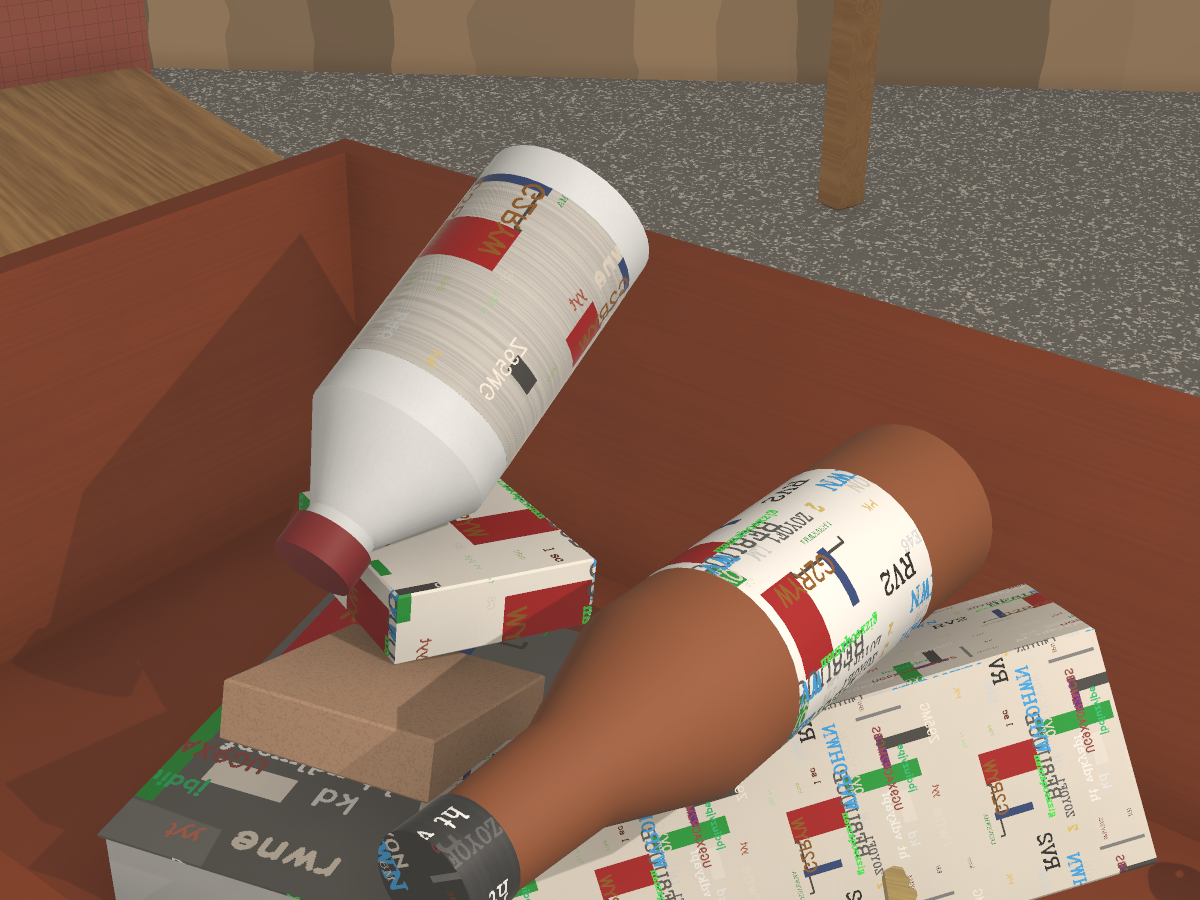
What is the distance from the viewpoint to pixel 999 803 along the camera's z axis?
19.62 inches

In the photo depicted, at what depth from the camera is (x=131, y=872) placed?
0.58 metres

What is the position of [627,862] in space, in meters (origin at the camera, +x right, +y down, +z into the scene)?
(0.008, 0.120, 0.497)

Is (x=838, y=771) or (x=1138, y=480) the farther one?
(x=1138, y=480)

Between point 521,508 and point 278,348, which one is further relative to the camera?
point 278,348

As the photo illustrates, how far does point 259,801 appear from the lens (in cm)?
59.2

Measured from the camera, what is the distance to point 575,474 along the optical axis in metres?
0.77

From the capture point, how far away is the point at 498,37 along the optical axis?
3567 mm

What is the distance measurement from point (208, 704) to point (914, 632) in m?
0.30

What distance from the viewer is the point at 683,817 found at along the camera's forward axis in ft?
1.63

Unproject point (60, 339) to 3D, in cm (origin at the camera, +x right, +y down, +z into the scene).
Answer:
(-21.7, -4.4, 68.7)

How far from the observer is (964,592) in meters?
0.66

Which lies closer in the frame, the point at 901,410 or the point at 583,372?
the point at 901,410

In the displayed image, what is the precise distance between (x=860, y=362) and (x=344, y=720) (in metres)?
0.24

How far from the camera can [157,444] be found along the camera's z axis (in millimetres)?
746

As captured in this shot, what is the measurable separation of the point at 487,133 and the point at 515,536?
2753mm

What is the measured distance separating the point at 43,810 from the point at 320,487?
0.586 ft
